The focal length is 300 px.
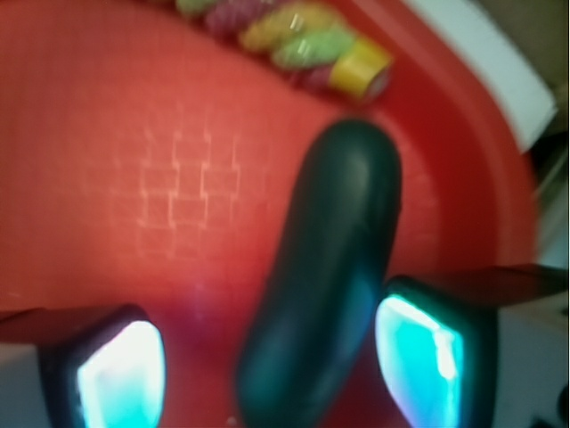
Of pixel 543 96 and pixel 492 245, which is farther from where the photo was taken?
pixel 543 96

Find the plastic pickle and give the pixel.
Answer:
(329, 267)

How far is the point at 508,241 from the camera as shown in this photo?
69 mm

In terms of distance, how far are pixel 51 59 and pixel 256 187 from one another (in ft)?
0.238

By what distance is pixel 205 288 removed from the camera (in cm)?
8.0

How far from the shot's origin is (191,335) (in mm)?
79

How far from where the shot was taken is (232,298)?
8.0cm

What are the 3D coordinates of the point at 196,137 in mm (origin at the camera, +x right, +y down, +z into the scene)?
(-21, -22, 82)

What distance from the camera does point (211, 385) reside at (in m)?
0.079

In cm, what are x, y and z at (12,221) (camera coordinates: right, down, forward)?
(-7.4, 0.1, 7.8)

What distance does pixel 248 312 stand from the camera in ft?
0.264

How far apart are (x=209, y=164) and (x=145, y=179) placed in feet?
0.060

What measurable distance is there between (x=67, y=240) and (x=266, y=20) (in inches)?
3.12

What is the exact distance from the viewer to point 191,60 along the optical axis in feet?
0.271

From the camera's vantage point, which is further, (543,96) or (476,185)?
(543,96)

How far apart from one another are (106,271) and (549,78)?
0.163m

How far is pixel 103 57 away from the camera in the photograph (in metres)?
0.081
